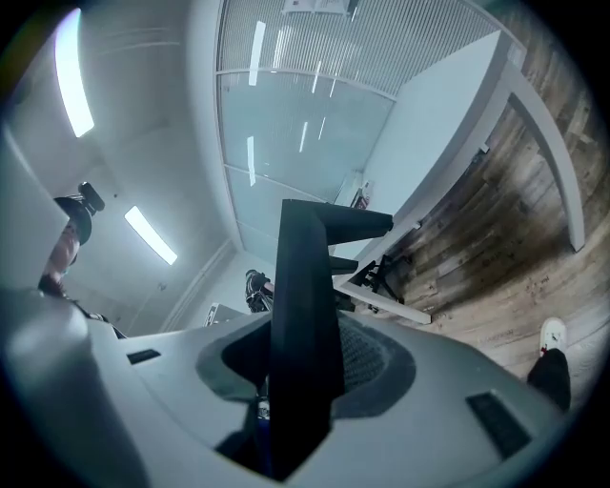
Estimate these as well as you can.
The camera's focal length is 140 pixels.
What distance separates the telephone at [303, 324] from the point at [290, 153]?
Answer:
1489 mm.
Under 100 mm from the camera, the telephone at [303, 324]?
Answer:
Yep.
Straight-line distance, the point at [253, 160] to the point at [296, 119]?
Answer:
700 mm.
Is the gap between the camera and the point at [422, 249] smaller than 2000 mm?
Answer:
Yep.
